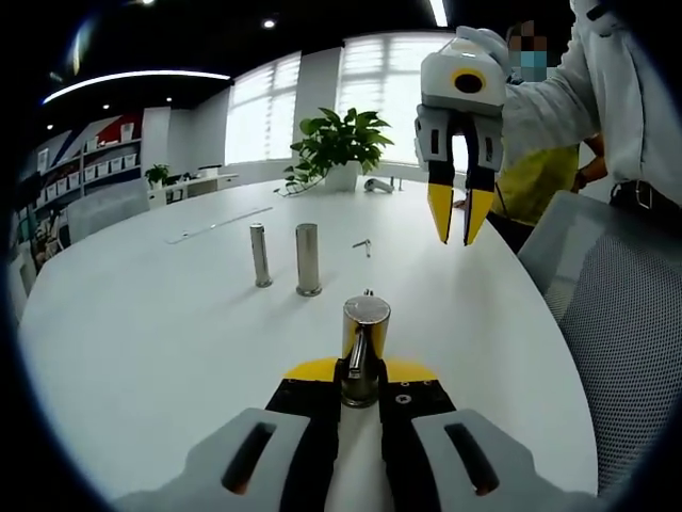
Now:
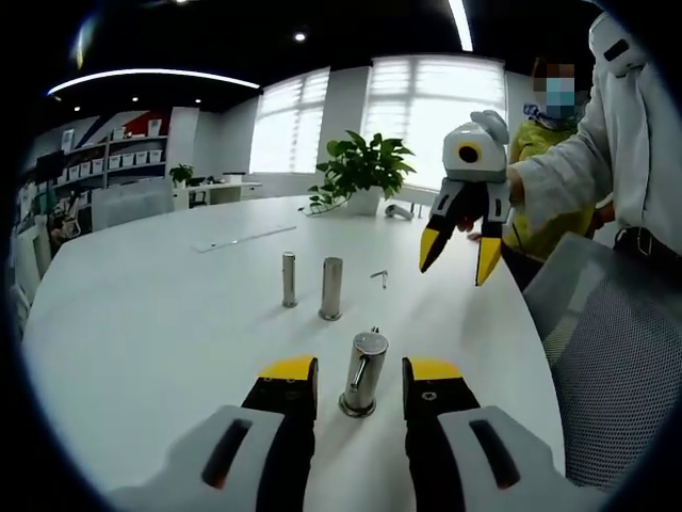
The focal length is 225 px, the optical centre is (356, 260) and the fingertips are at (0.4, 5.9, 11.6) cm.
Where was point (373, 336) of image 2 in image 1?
[368, 300]
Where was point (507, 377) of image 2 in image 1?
[516, 342]
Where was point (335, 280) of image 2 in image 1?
[311, 250]
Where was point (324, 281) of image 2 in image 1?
[298, 251]
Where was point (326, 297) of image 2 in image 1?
[302, 269]
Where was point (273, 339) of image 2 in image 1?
[249, 322]
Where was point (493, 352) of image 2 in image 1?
[496, 316]
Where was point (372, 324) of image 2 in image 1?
[364, 288]
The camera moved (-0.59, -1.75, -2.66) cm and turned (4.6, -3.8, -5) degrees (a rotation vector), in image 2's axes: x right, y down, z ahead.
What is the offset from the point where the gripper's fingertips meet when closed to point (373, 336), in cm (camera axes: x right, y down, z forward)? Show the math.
In image 1: (368, 300)
Lens distortion: too large to triangulate
Depth by eye: about 12.2 cm
Right of the camera: about 1.0 cm
Down from the camera: about 4.3 cm
From the fingertips = (right, down, depth) - fingertips = (1.0, 4.3, 12.2) - (0.4, 5.9, 11.6) = (0.6, -1.6, 0.6) cm
Would closing now pinch that exact spot? maybe
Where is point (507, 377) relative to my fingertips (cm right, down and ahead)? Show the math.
In image 1: (516, 342)
Lens distortion: too large to triangulate
Depth by eye: about 16.1 cm
Right of the camera: about 14.8 cm
Down from the camera: about 11.4 cm
From the fingertips = (right, down, depth) - fingertips = (14.8, 11.4, 16.1) - (0.4, 5.9, 11.6) = (14.4, 5.5, 4.5) cm
Would closing now pinch that exact spot? no
